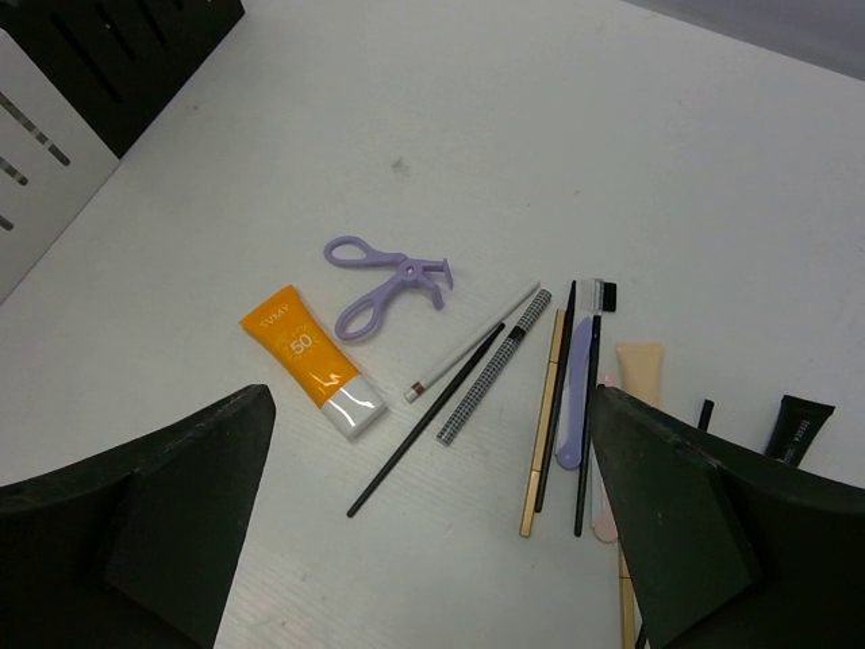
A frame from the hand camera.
| finger-to-checkered pencil at [493, 367] gap | 21.3 centimeters |
| TCP to the orange tube along tool axis | 13.4 centimeters |
| left or right from the gripper to the white pencil at [475, 342] | right |
| sideways alignment to the gold pencil at [544, 427] | 7.4 centimeters right |
| the orange tube left-right offset from the jaws | 8.2 centimeters left |
| the lilac spatula side-to-side offset from the jaws | 9.9 centimeters right |
| the thin black brush from gripper fingertips | 20.6 centimeters |
